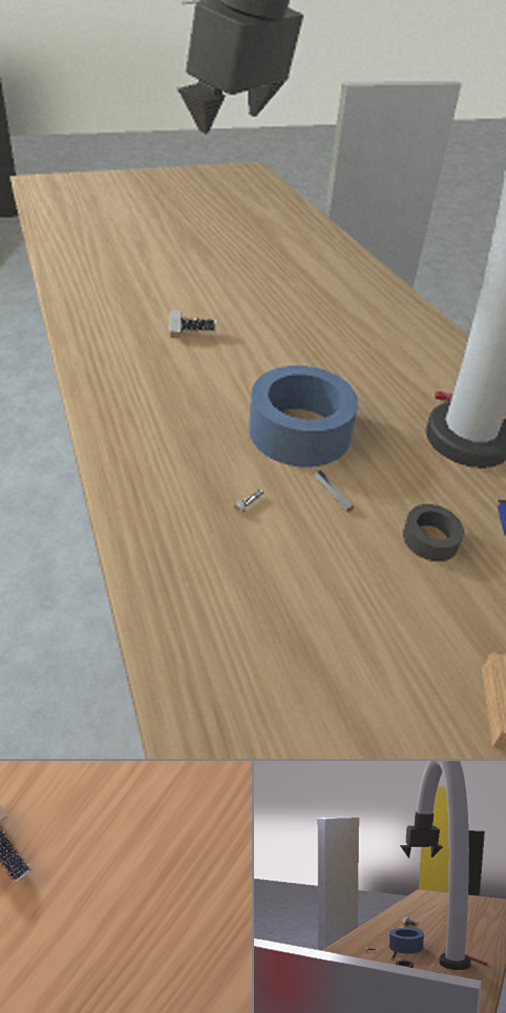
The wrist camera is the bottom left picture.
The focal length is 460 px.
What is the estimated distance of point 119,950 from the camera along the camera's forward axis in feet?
1.259

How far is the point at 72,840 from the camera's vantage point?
0.365 m

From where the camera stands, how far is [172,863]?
0.383 metres

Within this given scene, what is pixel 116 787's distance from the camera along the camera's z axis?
36.7 centimetres

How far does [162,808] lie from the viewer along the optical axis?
0.376m

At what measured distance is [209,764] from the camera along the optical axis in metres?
0.379

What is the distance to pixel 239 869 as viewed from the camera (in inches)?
15.57

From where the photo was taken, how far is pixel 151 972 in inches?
15.43
